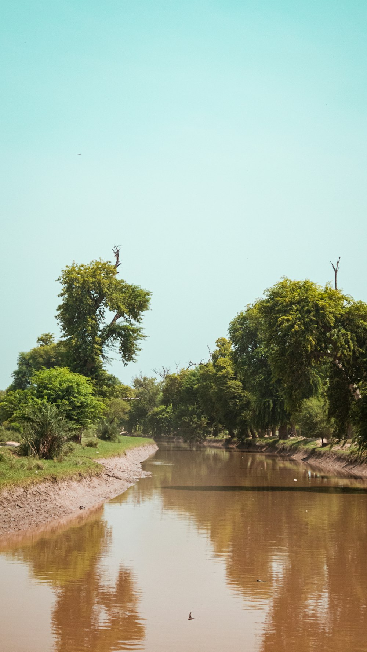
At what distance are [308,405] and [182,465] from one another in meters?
13.1

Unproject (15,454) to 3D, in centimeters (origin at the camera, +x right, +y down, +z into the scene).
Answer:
(-718, 551, 2738)

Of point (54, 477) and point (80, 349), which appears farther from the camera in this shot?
point (80, 349)

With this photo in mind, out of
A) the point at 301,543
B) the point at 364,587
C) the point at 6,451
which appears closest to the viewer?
the point at 364,587

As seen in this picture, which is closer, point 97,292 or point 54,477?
point 54,477

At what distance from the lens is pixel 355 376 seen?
109 ft

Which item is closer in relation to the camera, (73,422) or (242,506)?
(242,506)

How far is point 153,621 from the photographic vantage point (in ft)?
31.4

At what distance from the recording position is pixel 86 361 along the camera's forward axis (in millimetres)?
55656

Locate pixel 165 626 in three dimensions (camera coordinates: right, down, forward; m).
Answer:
(-0.26, 4.39, 9.30)

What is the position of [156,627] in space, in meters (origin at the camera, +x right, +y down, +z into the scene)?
(-0.39, 4.37, 9.26)

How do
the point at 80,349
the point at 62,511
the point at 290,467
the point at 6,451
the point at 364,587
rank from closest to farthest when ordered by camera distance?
the point at 364,587, the point at 62,511, the point at 6,451, the point at 290,467, the point at 80,349

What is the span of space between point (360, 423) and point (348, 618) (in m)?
22.5

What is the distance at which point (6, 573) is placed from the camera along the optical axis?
40.3 feet

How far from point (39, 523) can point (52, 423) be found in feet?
31.5

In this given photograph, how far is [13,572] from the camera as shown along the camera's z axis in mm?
12352

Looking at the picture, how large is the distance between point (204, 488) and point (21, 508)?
14.1 meters

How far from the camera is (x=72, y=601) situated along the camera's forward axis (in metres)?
10.5

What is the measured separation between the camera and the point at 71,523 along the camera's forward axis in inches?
752

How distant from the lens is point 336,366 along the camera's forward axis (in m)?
33.8

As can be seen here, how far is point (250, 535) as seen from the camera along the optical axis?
17.4 m

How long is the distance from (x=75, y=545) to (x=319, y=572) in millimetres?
5924

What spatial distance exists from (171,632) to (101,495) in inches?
686
